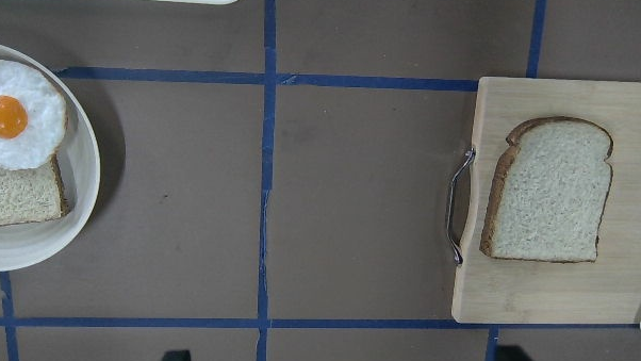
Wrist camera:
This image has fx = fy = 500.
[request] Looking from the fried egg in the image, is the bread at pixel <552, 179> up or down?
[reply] down
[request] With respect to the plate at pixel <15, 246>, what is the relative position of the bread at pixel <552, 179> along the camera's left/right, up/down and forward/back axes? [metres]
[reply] right by 0.482 meters, up by 0.060 meters, forward by 0.000 meters
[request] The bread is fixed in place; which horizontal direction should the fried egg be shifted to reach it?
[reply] right
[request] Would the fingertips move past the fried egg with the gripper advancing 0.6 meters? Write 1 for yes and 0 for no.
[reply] 1
